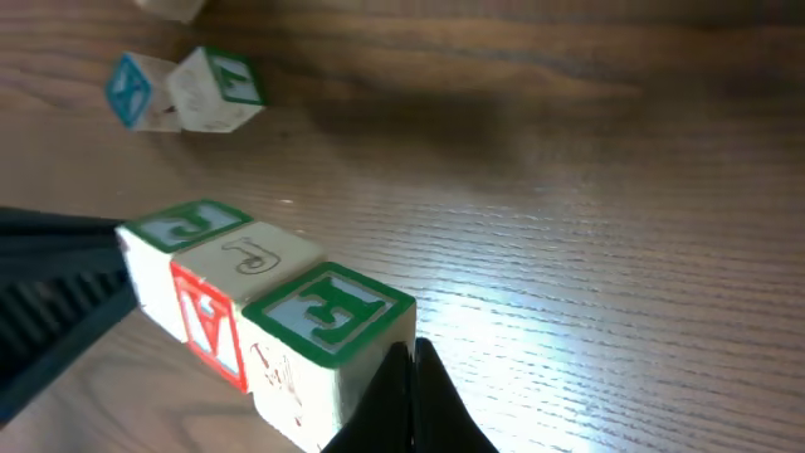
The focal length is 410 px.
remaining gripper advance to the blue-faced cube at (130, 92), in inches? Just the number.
5.9
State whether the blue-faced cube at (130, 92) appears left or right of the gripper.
left
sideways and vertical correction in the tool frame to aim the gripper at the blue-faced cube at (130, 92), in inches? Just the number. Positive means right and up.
(-5.6, 1.8)
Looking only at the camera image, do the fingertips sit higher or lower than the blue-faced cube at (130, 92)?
lower
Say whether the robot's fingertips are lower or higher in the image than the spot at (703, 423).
higher
